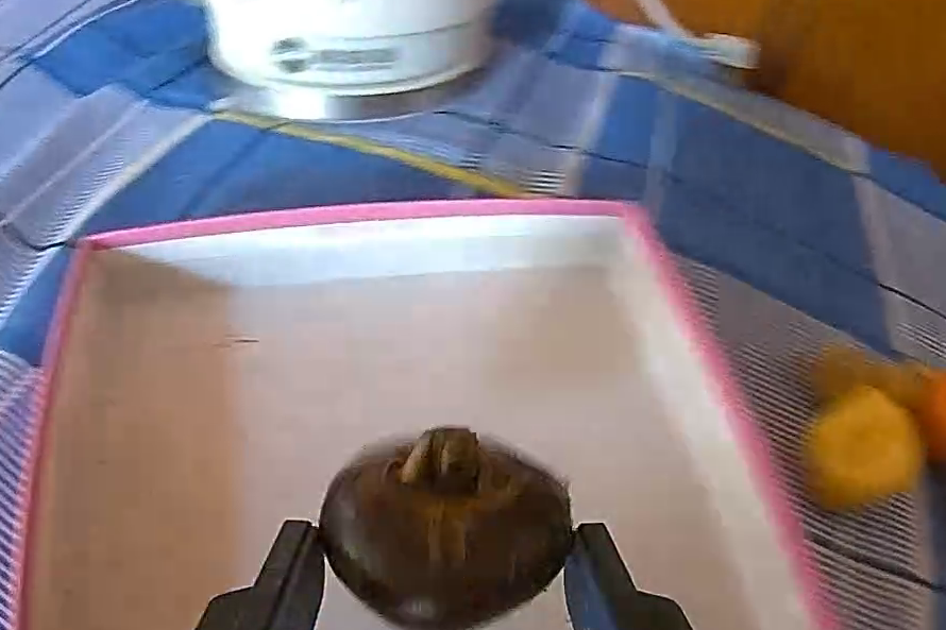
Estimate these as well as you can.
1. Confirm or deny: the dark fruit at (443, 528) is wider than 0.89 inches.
Yep
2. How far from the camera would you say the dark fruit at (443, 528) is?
10.8 centimetres
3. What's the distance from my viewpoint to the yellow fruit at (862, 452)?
17.3 centimetres
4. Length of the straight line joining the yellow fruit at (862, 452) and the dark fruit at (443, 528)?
14.7 centimetres
